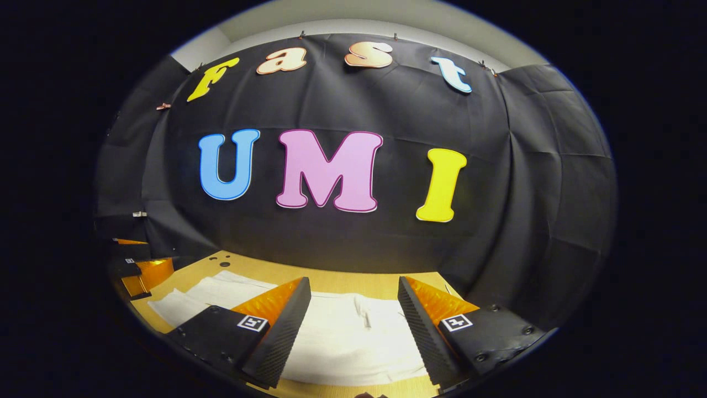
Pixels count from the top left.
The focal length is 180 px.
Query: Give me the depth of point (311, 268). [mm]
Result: The depth is 712 mm.
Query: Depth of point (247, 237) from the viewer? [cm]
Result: About 66.9 cm from the camera.
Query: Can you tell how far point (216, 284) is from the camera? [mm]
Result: I'd estimate 431 mm.
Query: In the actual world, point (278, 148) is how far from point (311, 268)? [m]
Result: Best guess: 0.569 m.
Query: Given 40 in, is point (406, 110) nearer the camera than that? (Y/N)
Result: Y
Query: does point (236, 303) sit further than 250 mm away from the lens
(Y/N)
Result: Y
